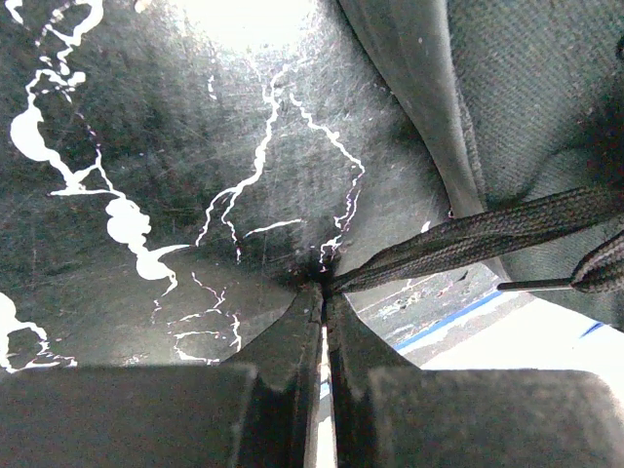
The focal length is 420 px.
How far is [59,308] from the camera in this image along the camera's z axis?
0.100m

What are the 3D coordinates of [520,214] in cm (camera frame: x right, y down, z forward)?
(5.0, -0.5, 9.9)

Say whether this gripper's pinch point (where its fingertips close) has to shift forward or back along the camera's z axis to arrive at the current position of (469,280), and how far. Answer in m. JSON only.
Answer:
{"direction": "forward", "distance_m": 0.080}

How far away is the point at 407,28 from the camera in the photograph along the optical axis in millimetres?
67

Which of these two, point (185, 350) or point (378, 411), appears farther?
point (185, 350)

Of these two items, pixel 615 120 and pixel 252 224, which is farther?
pixel 252 224

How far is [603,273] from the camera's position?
93 millimetres

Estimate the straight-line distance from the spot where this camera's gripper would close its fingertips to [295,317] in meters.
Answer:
0.043

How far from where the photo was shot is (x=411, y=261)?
119mm

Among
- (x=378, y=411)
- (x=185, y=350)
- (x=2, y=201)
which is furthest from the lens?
(x=185, y=350)

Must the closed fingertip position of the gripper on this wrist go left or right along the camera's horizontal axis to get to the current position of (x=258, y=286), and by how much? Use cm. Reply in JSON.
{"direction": "left", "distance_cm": 2.1}

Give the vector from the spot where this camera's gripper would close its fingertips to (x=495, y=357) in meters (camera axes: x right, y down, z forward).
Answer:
(0.184, 0.107, 0.271)

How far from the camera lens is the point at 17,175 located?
0.246 feet

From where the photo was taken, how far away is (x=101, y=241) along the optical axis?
0.093 metres

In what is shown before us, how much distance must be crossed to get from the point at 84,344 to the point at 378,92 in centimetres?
10.0

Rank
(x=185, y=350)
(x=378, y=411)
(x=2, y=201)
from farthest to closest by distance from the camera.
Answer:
1. (x=185, y=350)
2. (x=2, y=201)
3. (x=378, y=411)

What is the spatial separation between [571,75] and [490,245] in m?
0.045

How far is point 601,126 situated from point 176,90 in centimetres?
8.7

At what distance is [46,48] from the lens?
6.4 centimetres

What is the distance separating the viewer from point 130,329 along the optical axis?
0.118 meters

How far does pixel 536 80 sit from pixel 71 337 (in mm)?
121

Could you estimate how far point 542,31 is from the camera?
0.216ft

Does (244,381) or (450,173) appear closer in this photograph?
(244,381)

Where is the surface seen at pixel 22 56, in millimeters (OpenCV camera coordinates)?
(-43, -26, 64)

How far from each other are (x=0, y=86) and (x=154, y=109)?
2.3 centimetres

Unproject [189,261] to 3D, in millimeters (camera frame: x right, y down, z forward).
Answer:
(-31, 7, 111)

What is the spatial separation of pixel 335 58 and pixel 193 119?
0.106 ft
